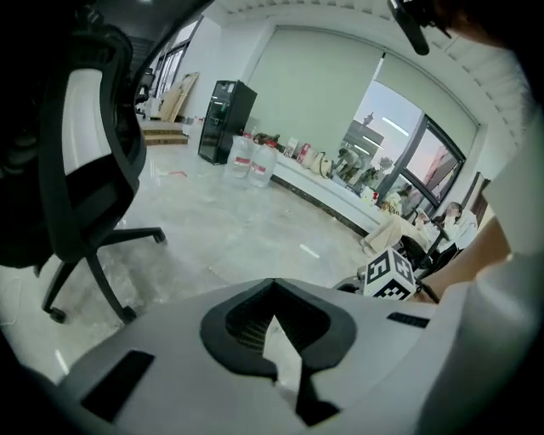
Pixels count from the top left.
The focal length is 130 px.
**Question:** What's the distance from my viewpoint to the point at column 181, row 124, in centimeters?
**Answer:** 198.7 centimeters

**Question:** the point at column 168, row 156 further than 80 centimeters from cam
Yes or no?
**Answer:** Yes

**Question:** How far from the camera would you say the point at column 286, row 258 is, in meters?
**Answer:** 0.788 meters

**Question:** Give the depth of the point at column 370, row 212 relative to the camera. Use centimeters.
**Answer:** 147.9 centimeters

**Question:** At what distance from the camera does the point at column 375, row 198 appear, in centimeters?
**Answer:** 153.6 centimeters

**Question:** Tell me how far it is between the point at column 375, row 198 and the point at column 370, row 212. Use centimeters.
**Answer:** 26.7 centimeters

